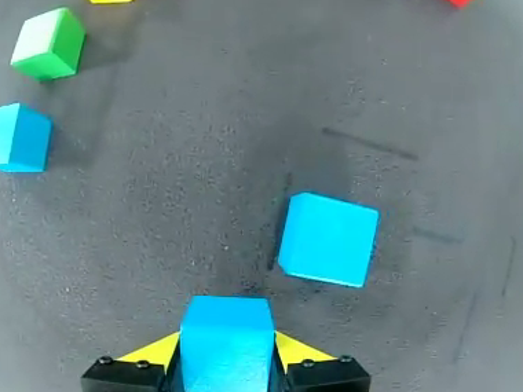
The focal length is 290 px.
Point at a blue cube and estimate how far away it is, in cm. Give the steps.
Pixel: (329, 233)
Edges: (319, 280), (337, 199)
Size in pixels = √((337 - 319)² + (280 - 199)²) = 83 px
Real size ≈ 2.9 cm
Distance = focal length · real size / size in pixels = 290 · 2.9 / 83 = 10.1 cm
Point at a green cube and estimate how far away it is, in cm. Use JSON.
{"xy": [51, 37], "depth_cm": 9.8}
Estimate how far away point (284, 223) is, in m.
0.13
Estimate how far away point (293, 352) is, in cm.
8.1
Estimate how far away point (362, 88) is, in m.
0.12
